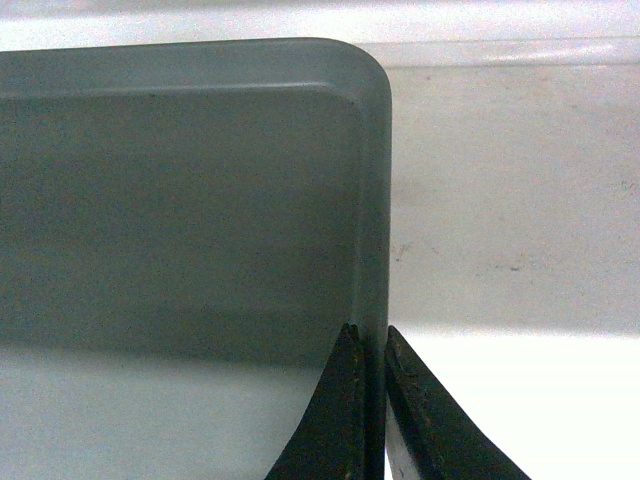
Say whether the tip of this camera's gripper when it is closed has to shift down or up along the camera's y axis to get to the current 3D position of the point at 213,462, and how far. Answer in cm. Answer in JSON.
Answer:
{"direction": "down", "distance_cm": 2.9}

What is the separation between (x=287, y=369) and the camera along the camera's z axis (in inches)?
4.13

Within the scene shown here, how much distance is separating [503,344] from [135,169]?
0.583 ft

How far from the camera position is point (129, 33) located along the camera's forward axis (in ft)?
1.027

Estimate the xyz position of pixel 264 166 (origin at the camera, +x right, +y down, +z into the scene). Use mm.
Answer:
(-22, -29, 143)

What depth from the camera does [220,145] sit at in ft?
0.491

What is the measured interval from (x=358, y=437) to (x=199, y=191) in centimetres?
10.3

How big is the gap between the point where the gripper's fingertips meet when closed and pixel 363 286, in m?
0.015

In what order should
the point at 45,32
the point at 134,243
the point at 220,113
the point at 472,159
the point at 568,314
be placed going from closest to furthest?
the point at 134,243 < the point at 220,113 < the point at 568,314 < the point at 472,159 < the point at 45,32

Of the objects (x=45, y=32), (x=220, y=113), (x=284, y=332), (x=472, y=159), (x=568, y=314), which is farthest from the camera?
(x=45, y=32)

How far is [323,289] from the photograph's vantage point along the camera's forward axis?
11.6 centimetres

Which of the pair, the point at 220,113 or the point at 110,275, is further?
the point at 220,113

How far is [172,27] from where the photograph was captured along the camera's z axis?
306 mm

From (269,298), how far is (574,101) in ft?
0.909

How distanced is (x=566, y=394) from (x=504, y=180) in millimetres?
127

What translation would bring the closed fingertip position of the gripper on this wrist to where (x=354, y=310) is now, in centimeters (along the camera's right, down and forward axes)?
(-0.1, -0.5, 0.9)

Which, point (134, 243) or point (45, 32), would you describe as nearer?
point (134, 243)

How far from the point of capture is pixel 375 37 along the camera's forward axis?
0.988ft

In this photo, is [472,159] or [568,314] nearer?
[568,314]

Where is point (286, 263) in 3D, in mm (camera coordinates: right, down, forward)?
(-12, 5, 123)

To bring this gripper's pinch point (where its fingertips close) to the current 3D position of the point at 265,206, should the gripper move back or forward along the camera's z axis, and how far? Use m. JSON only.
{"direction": "forward", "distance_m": 0.033}

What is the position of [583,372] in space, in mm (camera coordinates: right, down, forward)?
(116, 57, 180)

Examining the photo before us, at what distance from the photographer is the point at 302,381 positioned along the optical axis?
0.338 ft

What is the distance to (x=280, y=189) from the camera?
137 millimetres

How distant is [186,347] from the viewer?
111mm

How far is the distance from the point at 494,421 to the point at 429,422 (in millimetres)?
127

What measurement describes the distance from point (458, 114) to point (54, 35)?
321mm
